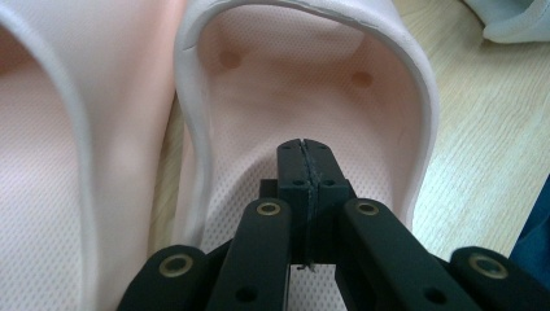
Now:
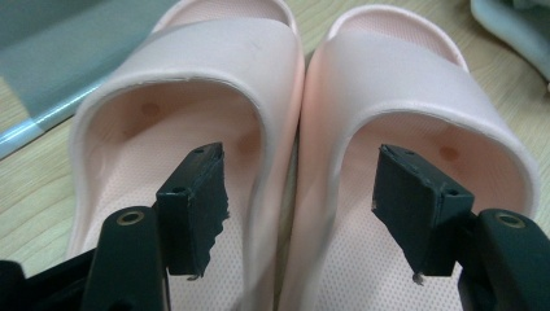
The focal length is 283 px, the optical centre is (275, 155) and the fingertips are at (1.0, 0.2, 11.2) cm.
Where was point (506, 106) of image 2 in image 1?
[438, 56]
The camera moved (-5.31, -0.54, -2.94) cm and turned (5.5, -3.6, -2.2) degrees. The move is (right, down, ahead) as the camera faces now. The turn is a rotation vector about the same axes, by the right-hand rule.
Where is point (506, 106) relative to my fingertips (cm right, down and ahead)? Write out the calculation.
In image 1: (438, 56)
Lens distortion: small
With the camera's turn undone = (438, 56) rotated by (-5.5, 3.6, 2.2) degrees = (461, 89)
Shift in x = 461 - 506 = -45 px
Pixels from centre = 461 - 275 = 186 px
Depth = (focal length * move right - pixels from centre * move ahead) / shift = (283 * (-5.31) - 186 * (-2.94)) / (-45) = (-1502.73 - (-546.84)) / (-45) = -955.89 / (-45) = 21.2 cm
Right of the camera ~ 17.6 cm
Down from the camera ~ -3.7 cm
From the fingertips = (right, down, depth) - fingertips = (17.6, -3.7, 21.2) - (1.0, 0.2, 11.2) = (16.6, -3.9, 10.0) cm
Between the fingers? no
